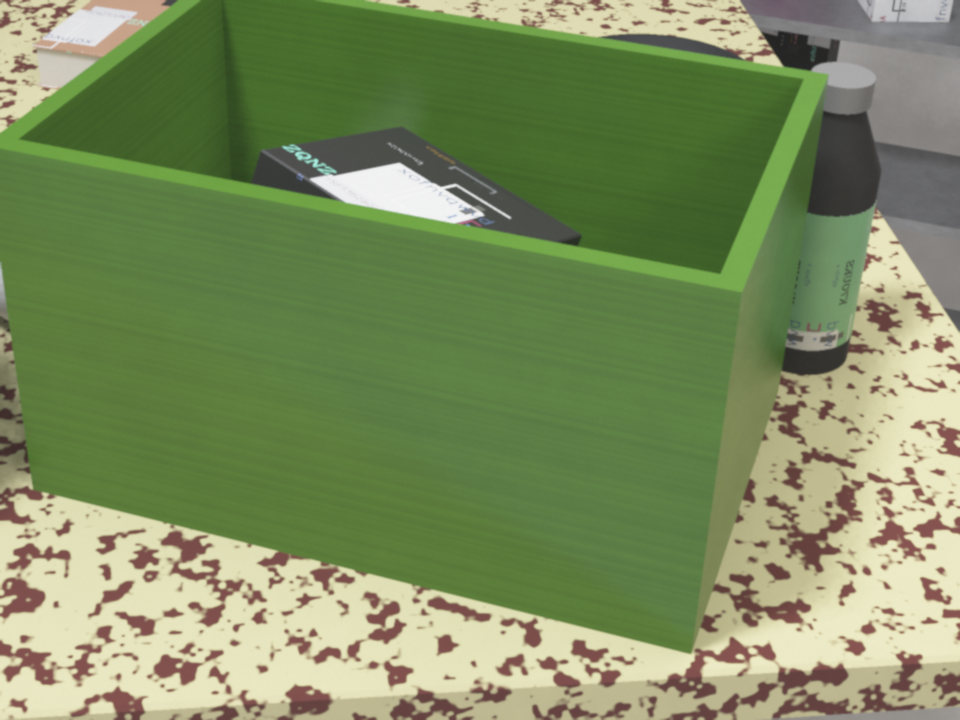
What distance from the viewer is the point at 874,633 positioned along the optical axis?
0.69 meters

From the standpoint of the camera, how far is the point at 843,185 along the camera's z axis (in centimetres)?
78.6

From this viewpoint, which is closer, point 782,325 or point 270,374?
point 270,374

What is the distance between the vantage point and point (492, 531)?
0.67 metres

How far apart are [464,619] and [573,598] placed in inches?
1.81

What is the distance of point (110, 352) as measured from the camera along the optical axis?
688mm

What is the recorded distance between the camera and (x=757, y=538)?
734mm

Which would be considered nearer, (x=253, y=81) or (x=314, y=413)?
(x=314, y=413)

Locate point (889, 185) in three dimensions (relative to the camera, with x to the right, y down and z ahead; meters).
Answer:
(0.471, -0.201, 1.924)

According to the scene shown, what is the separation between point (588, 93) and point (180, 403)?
237mm

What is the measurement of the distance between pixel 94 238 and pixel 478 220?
163 millimetres

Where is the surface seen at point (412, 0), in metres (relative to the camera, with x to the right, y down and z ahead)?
(-0.050, -0.269, 1.250)

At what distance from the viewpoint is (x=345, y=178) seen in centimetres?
71.1

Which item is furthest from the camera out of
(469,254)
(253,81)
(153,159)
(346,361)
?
(253,81)

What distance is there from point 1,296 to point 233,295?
0.742 feet

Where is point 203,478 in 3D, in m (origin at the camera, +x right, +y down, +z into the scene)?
(-0.117, 0.050, 0.708)

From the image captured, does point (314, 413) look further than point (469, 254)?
Yes

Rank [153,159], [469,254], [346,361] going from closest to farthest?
1. [469,254]
2. [346,361]
3. [153,159]

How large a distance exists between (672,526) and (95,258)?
250 millimetres

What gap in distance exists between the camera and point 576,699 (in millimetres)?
663

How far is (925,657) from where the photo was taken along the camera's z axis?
2.216 feet

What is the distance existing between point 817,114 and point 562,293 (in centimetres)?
18.7

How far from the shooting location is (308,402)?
2.189 ft
